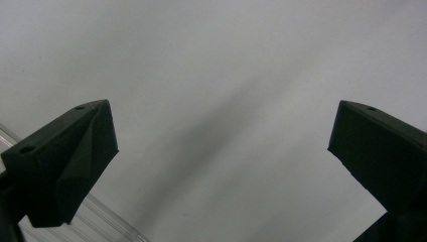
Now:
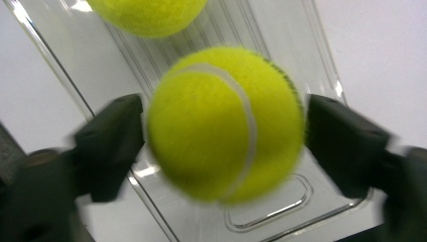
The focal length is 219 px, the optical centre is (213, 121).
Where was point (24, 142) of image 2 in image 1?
out of view
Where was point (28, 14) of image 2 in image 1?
out of view
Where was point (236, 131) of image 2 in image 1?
out of view
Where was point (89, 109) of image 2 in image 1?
out of view
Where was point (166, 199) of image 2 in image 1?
out of view
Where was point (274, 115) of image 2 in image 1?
out of view
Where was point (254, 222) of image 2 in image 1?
out of view
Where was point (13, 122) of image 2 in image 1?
out of view
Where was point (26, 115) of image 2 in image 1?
out of view
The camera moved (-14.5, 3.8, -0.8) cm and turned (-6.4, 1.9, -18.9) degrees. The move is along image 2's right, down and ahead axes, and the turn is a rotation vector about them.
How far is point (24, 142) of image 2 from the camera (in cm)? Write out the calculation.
Same point in image 1: out of view, so can't triangulate
Estimated depth ~ 16.7 cm
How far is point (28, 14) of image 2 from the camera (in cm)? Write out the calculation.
Same point in image 1: out of view, so can't triangulate
Estimated depth ~ 14.3 cm
